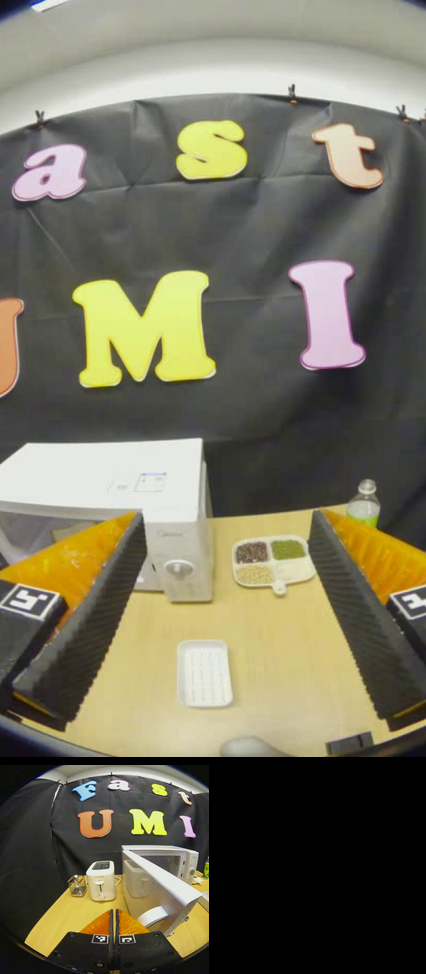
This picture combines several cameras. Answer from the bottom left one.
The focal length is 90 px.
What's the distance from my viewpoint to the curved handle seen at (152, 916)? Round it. About 4 inches
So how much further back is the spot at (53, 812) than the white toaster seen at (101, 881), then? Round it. About 9 inches
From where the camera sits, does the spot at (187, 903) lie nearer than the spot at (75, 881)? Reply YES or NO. YES
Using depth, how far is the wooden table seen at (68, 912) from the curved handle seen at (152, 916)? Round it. About 14 inches
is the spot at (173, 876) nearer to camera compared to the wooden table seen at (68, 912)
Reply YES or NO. YES
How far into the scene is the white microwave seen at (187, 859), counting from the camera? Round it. About 13 inches
